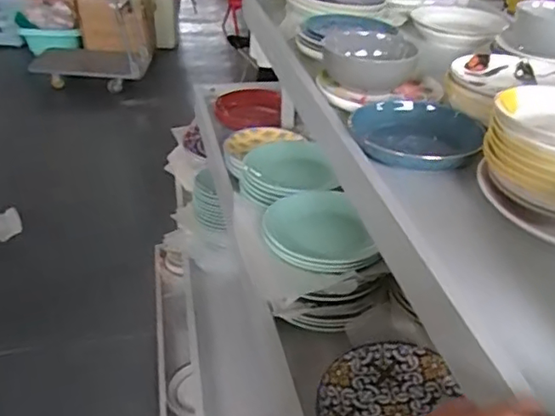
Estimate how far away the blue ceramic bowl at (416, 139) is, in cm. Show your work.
Opposite edges: (349, 132), (483, 138)
Actual size ≈ 17.8 cm
Apparent size = sqrt((483 - 349)^2 + (138 - 132)^2) = 134 px
Focal length ≈ 590 px
Depth = focal length * actual size / apparent size = 590 * 17.8 / 134 = 78.4 cm
